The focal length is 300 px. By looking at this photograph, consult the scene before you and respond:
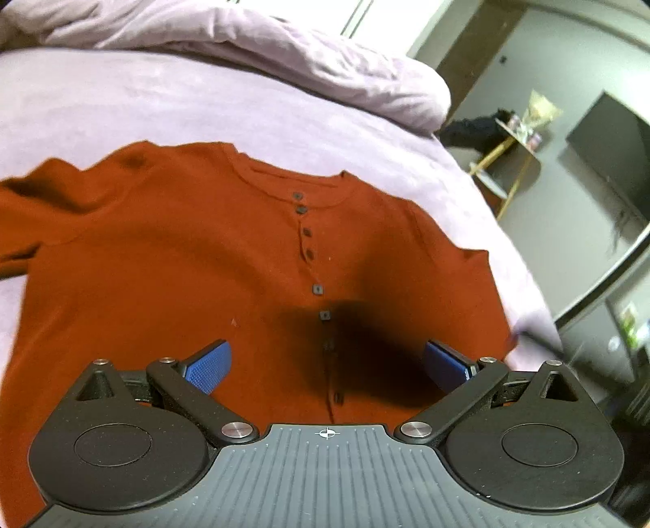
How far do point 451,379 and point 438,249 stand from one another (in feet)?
1.084

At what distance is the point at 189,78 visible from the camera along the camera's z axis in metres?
0.484

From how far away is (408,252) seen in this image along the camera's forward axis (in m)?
0.378

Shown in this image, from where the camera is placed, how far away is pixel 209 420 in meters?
0.063

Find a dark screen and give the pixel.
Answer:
[609,154]

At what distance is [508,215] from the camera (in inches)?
79.22

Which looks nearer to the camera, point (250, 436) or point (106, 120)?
point (250, 436)

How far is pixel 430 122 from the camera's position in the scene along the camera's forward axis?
828 millimetres

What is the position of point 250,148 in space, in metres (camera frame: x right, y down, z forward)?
(-0.103, -0.169, 0.390)

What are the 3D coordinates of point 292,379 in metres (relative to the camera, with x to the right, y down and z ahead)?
(-0.023, 0.076, 0.203)

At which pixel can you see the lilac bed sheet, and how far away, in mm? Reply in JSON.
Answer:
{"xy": [122, 102], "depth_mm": 345}

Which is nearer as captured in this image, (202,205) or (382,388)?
(382,388)

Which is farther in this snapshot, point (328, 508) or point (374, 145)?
point (374, 145)

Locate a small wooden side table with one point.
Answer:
(516, 142)

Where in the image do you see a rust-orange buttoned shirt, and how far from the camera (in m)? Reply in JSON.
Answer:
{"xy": [203, 264], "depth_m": 0.227}

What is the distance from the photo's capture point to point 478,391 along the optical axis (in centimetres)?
7.5

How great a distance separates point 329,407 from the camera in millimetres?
200

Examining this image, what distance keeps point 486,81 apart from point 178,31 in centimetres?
299.0

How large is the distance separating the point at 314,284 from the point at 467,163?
228.2 centimetres

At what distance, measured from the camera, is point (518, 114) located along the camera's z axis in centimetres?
193.9

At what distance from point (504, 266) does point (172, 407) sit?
0.591 meters

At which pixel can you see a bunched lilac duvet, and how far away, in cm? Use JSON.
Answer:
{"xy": [284, 53], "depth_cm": 61.3}
